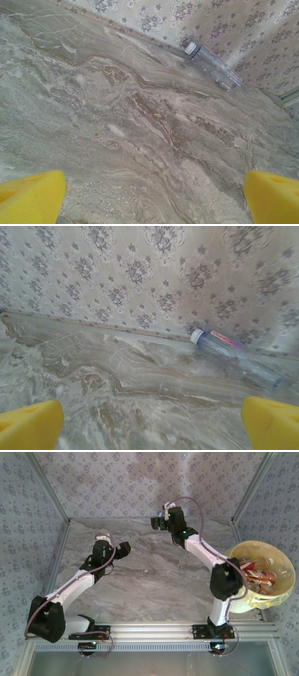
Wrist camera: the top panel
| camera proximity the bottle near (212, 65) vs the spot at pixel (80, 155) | spot at pixel (80, 155) |
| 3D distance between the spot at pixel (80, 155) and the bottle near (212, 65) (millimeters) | 410 |
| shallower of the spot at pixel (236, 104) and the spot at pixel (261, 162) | spot at pixel (261, 162) |
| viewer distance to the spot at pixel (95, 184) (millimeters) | 253 |
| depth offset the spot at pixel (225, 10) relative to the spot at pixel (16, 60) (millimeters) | 153 |
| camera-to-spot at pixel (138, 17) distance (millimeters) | 437 |
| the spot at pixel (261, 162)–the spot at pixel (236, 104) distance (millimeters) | 169 |
